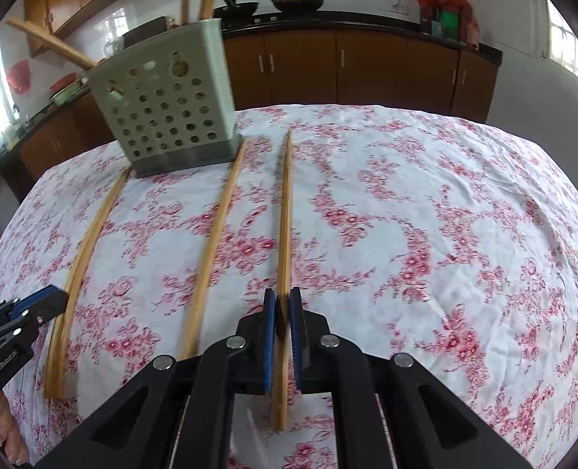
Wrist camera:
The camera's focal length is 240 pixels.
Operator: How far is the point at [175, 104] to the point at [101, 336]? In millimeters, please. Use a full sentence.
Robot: Between the point at [175, 104] and the point at [101, 336], the distance is 192 mm.
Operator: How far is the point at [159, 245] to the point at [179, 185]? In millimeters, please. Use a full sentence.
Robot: Between the point at [159, 245] and the point at [179, 185], the distance is 70 mm.
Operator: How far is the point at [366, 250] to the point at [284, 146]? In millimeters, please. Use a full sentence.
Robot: Between the point at [366, 250] and the point at [284, 146], the distance is 143 mm.
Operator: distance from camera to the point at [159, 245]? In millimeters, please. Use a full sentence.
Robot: Seen from the camera, the point at [159, 245] lies at a depth of 158 mm.
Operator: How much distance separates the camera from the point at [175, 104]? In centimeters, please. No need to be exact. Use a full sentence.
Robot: From where the picture was taken, the point at [175, 104] is about 17 cm away.
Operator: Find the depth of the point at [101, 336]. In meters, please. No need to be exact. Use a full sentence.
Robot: In camera coordinates, the point at [101, 336] has a depth of 0.11 m.
